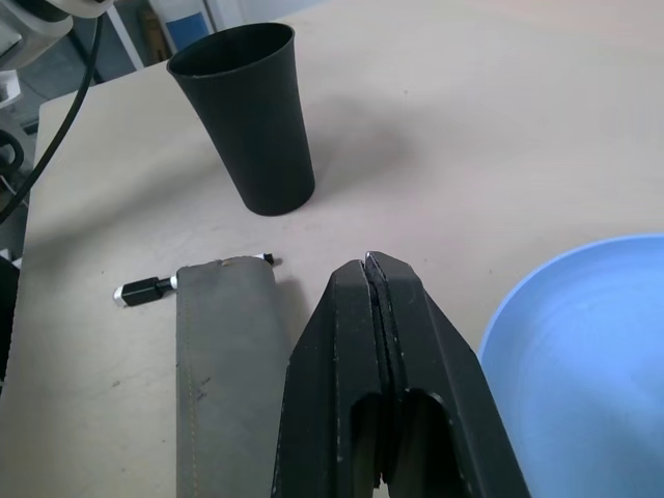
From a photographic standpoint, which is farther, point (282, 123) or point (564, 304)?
point (282, 123)

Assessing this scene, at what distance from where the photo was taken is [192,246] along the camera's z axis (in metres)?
0.310

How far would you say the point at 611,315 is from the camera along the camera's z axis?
195 mm

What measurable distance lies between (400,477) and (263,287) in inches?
6.63

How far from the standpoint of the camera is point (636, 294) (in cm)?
19.7

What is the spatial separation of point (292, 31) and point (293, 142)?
0.225 feet

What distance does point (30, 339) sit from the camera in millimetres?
274

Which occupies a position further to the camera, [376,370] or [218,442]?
[218,442]

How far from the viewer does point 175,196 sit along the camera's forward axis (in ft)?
1.172

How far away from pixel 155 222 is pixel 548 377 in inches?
11.70

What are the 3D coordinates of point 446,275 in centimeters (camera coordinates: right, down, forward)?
(7.1, 1.6, 24.4)

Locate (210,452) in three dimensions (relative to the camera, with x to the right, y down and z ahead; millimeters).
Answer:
(-47, 82, 165)

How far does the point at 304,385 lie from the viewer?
6.2 centimetres

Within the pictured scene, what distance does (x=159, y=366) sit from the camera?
0.794 ft

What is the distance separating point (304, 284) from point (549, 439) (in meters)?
0.154

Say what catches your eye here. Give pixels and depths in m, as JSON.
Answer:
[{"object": "case", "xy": [223, 385], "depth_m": 0.183}]

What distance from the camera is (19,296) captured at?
0.306 meters

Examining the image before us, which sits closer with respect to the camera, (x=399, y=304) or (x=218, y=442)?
(x=399, y=304)
